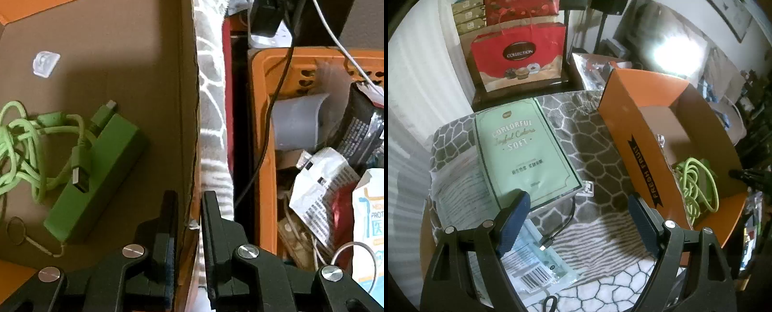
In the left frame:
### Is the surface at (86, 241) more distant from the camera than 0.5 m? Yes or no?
No.

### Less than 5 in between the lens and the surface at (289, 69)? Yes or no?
No.

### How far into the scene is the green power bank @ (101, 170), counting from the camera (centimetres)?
Around 17.2 cm.

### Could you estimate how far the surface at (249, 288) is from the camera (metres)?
Around 0.074 m.

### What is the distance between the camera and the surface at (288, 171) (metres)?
Around 0.269 m.

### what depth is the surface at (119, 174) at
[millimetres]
Around 181 mm.

